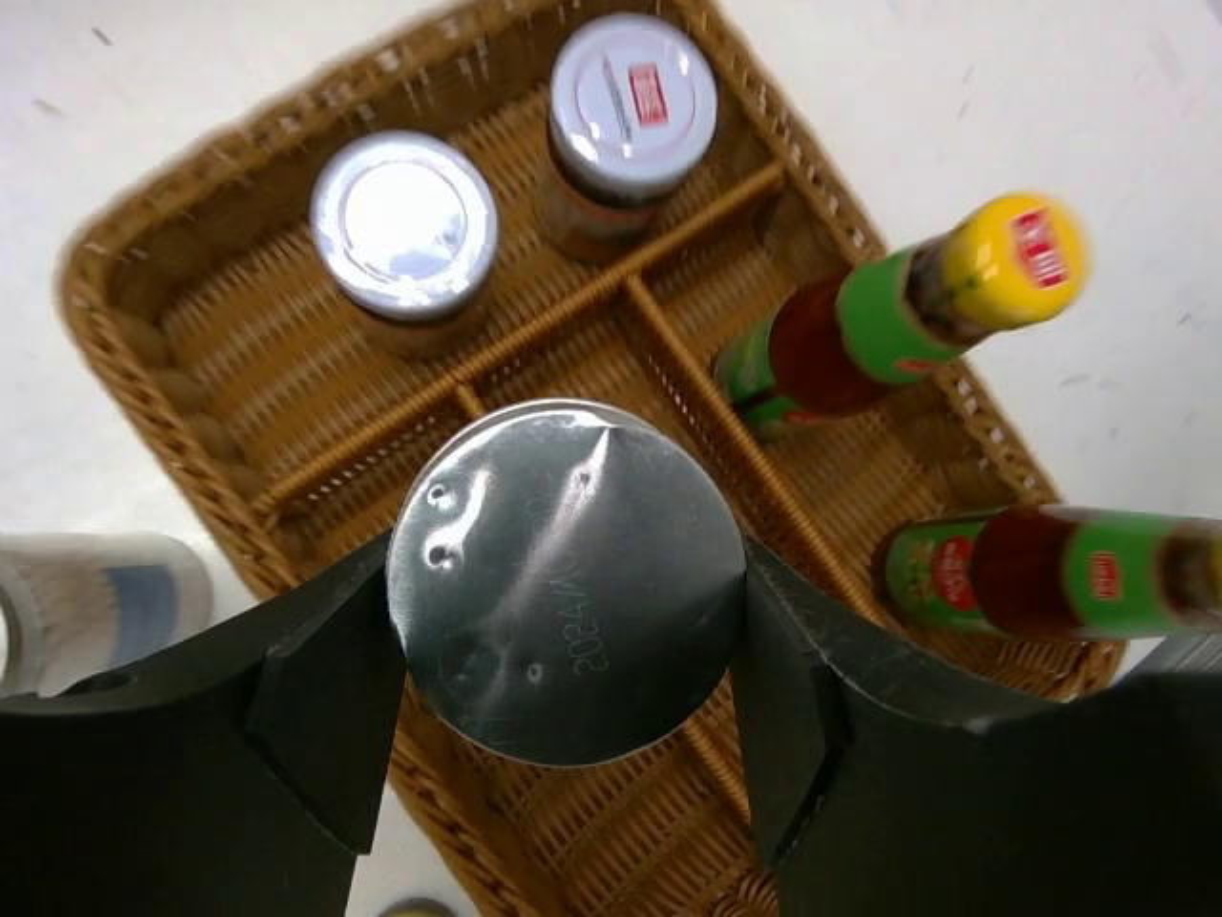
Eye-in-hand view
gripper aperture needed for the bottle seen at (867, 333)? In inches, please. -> 1.4 inches
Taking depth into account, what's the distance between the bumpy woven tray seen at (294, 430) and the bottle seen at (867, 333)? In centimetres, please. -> 24.2 centimetres
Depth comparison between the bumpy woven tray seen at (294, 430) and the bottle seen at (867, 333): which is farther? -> the bumpy woven tray
